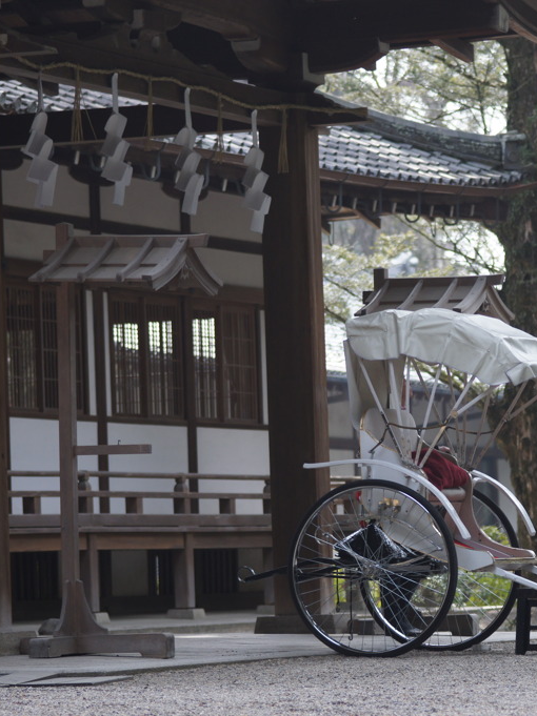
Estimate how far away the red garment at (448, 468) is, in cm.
1659.4
